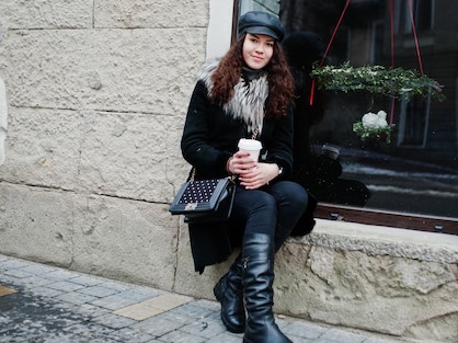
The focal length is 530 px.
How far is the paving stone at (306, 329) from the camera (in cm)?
292.0
